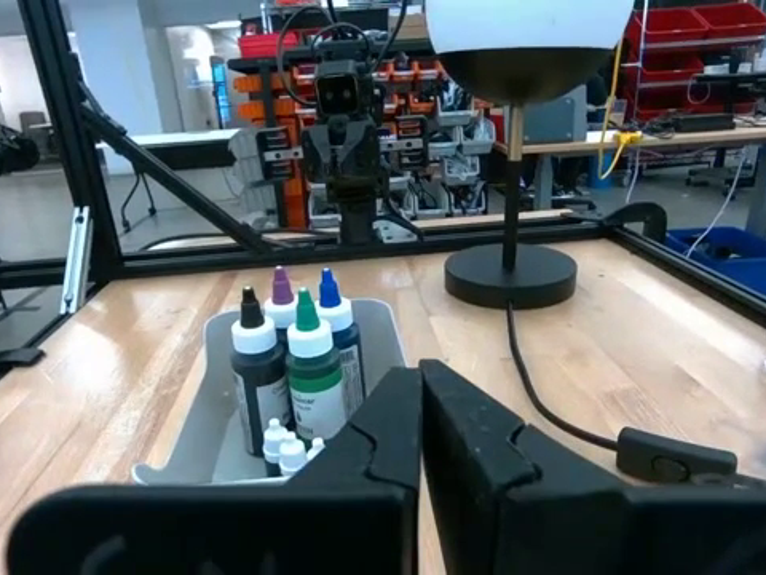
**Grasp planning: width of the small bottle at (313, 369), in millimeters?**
Approx. 32 mm

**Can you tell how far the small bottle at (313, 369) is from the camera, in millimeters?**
Approx. 320 mm

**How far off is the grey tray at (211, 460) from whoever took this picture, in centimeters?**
Approx. 34 cm

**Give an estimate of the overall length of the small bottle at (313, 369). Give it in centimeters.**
Approx. 9 cm

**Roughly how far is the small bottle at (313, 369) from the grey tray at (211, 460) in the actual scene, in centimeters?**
Approx. 10 cm

